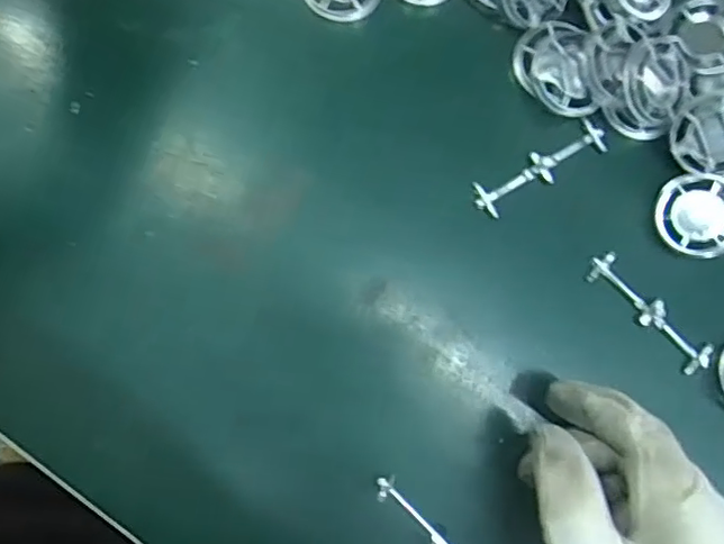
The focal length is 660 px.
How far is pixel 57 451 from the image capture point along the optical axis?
0.992 feet

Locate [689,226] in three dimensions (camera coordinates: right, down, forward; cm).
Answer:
(15.6, -2.2, 31.6)

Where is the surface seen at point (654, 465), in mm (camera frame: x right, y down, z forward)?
(110, 73, 249)

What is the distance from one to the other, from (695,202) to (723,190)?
1.3cm

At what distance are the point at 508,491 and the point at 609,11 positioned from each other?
0.236 m

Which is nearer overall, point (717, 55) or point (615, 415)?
point (615, 415)

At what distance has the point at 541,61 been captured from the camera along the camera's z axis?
12.58 inches

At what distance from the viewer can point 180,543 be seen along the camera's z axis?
0.993ft

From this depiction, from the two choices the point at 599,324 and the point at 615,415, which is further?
the point at 599,324

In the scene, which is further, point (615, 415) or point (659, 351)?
point (659, 351)

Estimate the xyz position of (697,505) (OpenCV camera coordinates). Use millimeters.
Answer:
(120, 83, 237)

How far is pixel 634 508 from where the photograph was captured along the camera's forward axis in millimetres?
251

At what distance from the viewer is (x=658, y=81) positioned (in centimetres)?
31.2

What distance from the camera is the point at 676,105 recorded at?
31.5cm

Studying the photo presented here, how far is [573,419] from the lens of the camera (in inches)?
10.91

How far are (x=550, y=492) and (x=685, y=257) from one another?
0.137m

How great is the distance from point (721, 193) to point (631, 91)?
0.064 meters

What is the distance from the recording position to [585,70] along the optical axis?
0.315 m

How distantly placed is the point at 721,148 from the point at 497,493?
19.5 centimetres

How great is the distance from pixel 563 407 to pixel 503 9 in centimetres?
19.1

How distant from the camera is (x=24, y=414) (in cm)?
30.5
